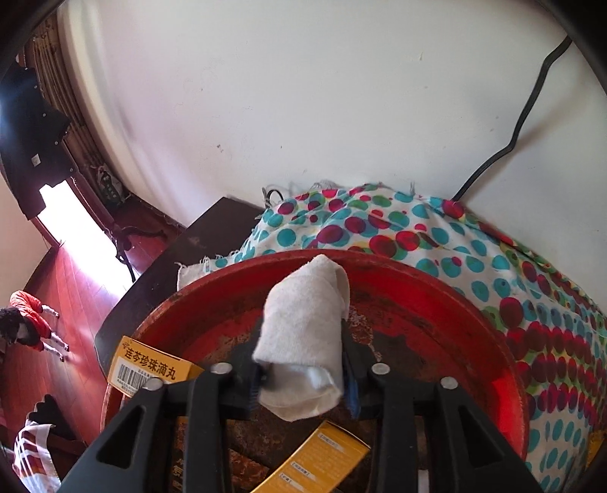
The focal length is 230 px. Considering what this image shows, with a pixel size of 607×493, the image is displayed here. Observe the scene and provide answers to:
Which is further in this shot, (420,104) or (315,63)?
(315,63)

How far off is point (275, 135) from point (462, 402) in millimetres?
387

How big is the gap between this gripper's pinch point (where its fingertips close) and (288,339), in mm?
43

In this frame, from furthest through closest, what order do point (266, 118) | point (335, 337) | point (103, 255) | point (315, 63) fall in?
point (103, 255) > point (266, 118) > point (315, 63) > point (335, 337)

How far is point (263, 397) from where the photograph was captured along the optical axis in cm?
8.3

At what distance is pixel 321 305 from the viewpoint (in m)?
0.103

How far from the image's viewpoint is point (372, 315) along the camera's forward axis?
182 millimetres

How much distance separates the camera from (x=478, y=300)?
0.174 m

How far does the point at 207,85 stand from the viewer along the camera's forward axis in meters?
0.312

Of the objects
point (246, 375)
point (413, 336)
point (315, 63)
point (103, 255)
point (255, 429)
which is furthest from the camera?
point (103, 255)

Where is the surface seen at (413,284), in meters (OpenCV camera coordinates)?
(0.086, 0.018, 0.162)

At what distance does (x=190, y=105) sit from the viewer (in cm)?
37.7

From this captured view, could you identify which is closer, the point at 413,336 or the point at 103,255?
the point at 413,336

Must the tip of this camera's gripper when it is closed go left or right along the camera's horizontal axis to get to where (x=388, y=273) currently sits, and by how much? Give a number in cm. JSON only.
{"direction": "right", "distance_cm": 6.8}

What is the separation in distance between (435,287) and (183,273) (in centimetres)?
42.3

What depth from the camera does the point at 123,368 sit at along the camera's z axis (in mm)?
85

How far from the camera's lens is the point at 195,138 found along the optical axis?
46.2cm

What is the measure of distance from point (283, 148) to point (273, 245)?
16.9cm

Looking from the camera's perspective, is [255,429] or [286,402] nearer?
[286,402]

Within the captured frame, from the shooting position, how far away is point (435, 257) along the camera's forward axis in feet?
0.678

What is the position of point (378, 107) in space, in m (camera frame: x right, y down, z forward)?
(0.089, -0.176, 0.212)

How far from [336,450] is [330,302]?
7.9 centimetres

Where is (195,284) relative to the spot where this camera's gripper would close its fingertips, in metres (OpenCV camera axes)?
(-0.083, -0.016, 0.043)

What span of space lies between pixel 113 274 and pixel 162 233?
16.83 inches

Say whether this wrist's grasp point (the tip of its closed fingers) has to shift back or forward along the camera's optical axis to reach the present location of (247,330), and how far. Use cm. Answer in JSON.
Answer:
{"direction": "forward", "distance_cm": 5.6}

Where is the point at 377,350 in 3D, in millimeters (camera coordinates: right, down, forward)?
(60, 70, 166)

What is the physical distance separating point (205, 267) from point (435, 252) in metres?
0.380
